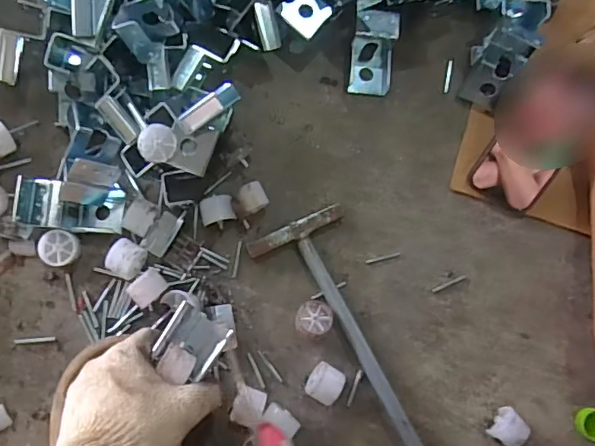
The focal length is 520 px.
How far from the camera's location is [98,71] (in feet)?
1.59

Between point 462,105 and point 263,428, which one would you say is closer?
point 263,428

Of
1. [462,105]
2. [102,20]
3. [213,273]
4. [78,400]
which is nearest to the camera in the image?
[78,400]

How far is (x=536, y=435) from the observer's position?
1.798 feet

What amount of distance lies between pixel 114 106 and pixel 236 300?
0.23 m

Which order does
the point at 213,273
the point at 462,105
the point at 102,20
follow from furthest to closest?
the point at 462,105 → the point at 213,273 → the point at 102,20

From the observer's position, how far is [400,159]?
0.57m

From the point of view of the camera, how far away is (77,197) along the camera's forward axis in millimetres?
525

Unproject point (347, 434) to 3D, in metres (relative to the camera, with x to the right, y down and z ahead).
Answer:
(0.049, 0.210, 0.521)

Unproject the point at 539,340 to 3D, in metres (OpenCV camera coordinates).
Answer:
(0.250, 0.121, 0.560)

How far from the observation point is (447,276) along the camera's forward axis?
0.56 meters

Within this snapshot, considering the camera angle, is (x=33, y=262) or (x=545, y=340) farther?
(x=545, y=340)

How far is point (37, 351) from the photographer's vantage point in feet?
1.61

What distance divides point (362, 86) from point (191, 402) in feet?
1.20

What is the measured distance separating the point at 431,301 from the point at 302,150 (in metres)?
0.21

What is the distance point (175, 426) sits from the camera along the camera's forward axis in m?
0.37

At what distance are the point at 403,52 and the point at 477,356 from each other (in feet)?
1.09

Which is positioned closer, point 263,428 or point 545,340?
point 263,428

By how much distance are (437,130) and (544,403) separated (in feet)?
1.00

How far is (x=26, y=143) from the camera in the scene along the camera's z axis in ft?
1.68

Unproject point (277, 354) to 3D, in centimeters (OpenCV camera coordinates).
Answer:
(-2.0, 13.2, 52.0)

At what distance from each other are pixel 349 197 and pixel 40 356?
13.75 inches

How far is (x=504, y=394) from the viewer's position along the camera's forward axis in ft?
1.80
